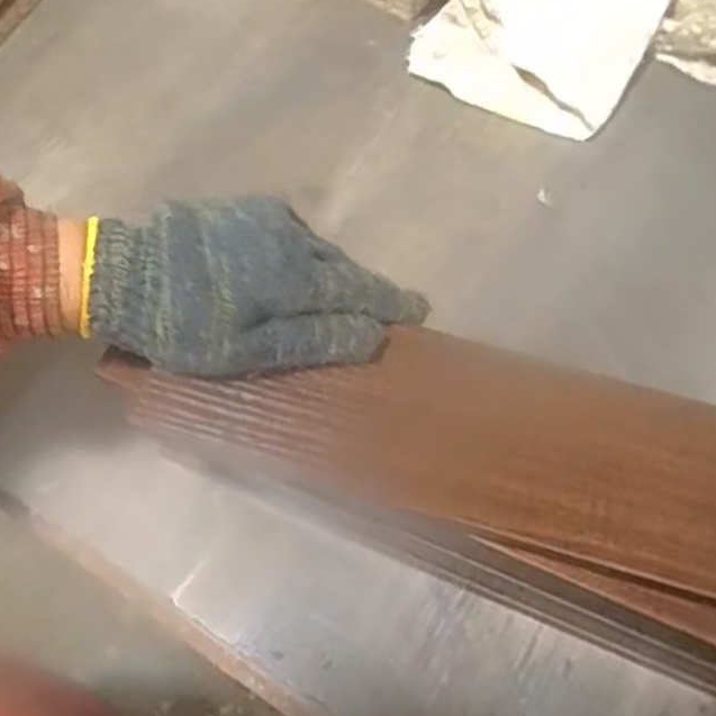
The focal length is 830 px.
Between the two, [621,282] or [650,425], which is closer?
[650,425]

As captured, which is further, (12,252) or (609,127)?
(609,127)

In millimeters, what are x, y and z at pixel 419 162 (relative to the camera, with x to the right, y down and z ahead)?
(38, -123, 551)

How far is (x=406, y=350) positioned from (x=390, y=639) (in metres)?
0.155

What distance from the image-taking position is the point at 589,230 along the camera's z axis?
0.525 meters

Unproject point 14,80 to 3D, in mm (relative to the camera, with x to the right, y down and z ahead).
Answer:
(-236, -188, 571)

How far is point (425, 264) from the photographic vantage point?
0.510 metres

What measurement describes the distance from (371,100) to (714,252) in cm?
23.6

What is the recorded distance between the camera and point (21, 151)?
1.761 feet

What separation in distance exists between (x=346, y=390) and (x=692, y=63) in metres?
0.381

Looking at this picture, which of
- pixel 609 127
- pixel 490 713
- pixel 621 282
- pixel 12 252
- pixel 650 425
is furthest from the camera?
pixel 609 127

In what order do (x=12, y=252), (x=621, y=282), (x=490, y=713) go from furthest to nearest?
(x=621, y=282), (x=490, y=713), (x=12, y=252)

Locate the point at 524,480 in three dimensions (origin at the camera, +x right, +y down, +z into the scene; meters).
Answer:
(0.069, 0.052, 0.347)

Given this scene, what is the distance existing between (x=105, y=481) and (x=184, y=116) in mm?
261

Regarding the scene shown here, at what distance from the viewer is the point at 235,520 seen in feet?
1.441

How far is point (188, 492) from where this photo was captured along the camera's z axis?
0.446 metres

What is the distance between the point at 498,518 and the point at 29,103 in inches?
16.67

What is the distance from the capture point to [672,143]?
55.9cm

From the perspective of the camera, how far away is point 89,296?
1.092 feet

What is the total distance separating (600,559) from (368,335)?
133 millimetres

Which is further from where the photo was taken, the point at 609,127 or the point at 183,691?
the point at 183,691

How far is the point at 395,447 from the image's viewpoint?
357mm

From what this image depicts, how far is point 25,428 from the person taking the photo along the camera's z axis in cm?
46.7
